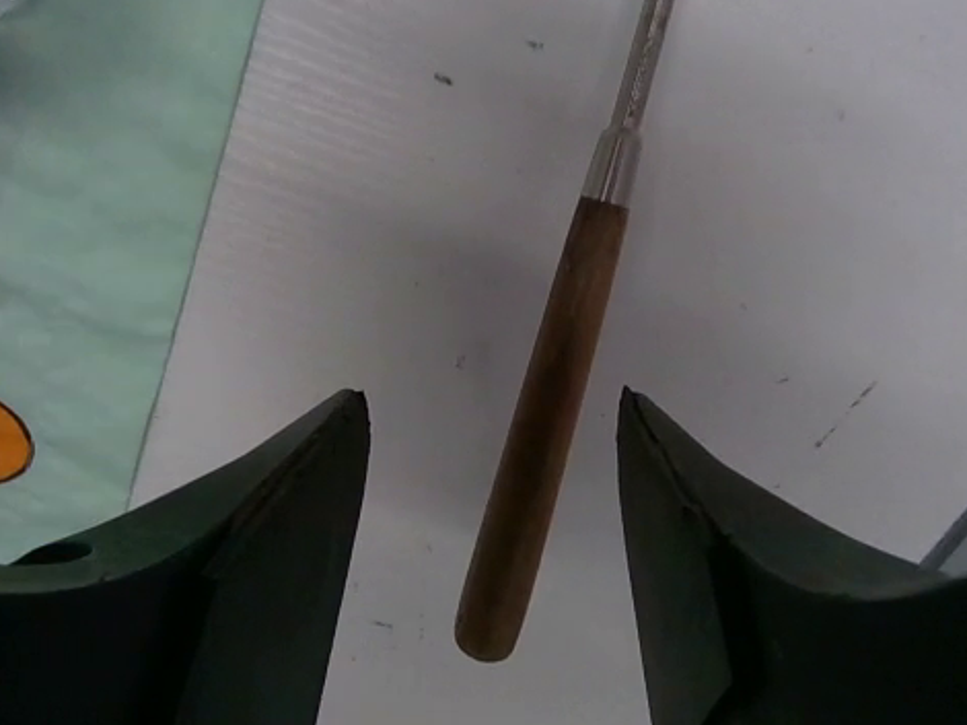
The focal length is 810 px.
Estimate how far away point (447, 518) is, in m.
0.242
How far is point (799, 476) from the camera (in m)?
0.238
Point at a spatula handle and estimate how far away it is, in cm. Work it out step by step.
Position in the image: (517, 518)
Opposite edges: (478, 657), (608, 201)
Size in the image = √((608 - 478)² + (657 - 201)²) = 474 px
Real size ≈ 10.1 cm
Depth = focal length · real size / size in the image = 810 · 10.1 / 474 = 17.3 cm
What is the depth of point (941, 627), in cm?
4.1
